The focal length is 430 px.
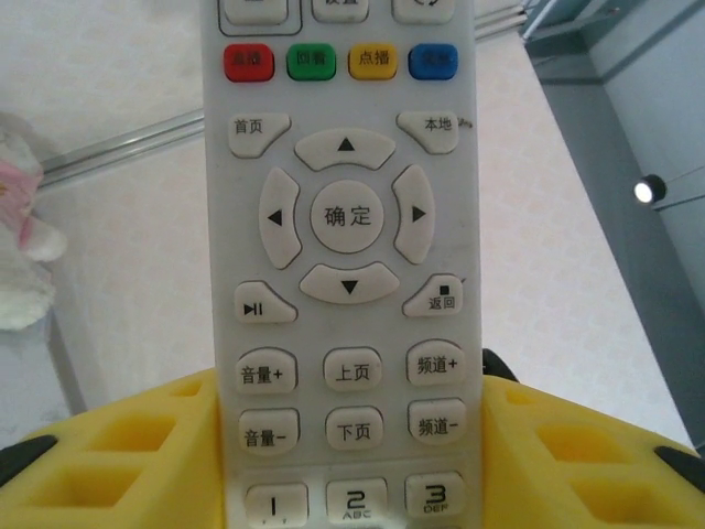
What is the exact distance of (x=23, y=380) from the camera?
21.63 inches

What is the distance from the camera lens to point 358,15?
0.07 metres

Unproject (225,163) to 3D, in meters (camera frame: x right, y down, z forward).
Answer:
(-0.021, -0.016, 0.072)

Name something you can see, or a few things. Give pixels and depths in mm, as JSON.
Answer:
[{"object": "remote control", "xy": [347, 215], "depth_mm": 72}]

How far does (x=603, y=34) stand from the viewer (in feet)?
8.49

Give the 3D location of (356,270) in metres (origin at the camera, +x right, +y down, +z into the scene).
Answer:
(0.001, 0.001, 0.072)

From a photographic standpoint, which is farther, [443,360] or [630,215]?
[630,215]

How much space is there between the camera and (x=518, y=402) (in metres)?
0.08

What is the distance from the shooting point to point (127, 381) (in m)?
0.69

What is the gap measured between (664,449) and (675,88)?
9.696 ft

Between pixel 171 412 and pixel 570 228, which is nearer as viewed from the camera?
pixel 171 412

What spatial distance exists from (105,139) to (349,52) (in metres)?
0.77

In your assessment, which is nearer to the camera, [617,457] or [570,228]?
[617,457]

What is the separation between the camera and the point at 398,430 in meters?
0.07

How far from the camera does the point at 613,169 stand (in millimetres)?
2572

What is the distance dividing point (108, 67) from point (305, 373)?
60.7 cm

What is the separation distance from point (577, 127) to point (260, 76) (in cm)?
298.8

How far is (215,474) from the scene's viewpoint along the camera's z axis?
0.225 feet
